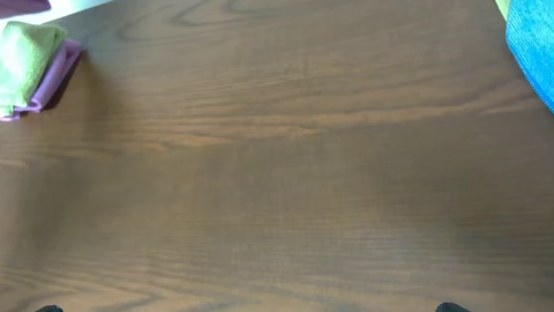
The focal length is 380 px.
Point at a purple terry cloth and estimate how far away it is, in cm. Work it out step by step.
Position in the image: (64, 62)
Opposite edges: (16, 119), (80, 43)
Size in pixels = √((80 − 16)² + (119 − 43)²) = 99 px
Actual size ≈ 16.9 cm
Distance = focal length × actual size ÷ size in pixels = 380 × 16.9 ÷ 99 = 64.9 cm
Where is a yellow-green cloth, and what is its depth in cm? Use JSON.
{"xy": [22, 51], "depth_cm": 59.9}
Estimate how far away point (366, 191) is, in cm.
34.8
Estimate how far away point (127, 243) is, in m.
0.426
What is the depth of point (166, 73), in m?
0.534
